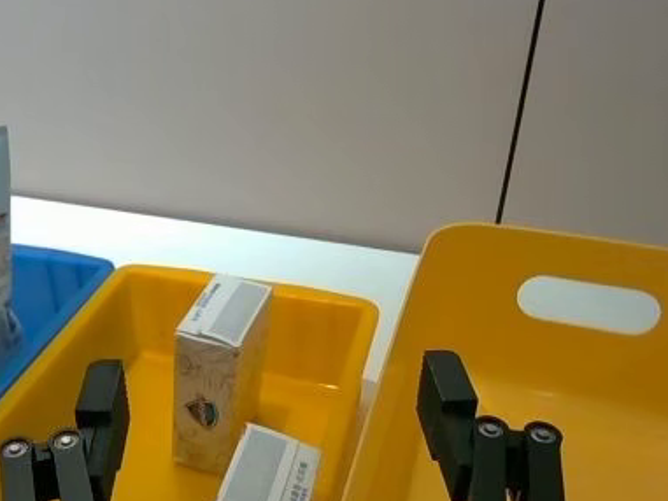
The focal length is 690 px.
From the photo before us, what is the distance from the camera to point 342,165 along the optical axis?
576 mm

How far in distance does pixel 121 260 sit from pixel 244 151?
0.140 m

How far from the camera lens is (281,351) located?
446mm

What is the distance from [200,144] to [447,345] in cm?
28.7

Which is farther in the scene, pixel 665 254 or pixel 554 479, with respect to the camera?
pixel 665 254

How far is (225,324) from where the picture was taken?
33.7 cm

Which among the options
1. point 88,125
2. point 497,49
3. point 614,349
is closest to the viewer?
point 614,349

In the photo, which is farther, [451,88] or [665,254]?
[451,88]

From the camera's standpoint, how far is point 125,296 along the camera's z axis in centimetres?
43.7

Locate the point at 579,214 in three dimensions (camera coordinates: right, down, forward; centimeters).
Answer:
(18.6, -2.7, 55.7)

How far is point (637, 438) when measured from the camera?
42.8 cm

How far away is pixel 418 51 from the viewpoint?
51.9 centimetres

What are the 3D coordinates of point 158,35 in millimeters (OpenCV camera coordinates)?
(-142, -173, 552)

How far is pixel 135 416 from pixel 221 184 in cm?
25.6

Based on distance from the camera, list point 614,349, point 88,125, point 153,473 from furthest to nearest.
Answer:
point 88,125, point 614,349, point 153,473

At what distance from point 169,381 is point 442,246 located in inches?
7.72

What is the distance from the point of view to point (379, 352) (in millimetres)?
489

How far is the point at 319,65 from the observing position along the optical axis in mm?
538

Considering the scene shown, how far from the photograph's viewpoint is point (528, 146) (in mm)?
537

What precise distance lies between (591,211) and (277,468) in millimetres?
377

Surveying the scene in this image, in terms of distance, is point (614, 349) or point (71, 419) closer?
point (71, 419)

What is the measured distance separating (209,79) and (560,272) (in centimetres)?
31.3

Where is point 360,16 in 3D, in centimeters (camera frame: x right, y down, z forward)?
(1.7, -16.8, 51.4)
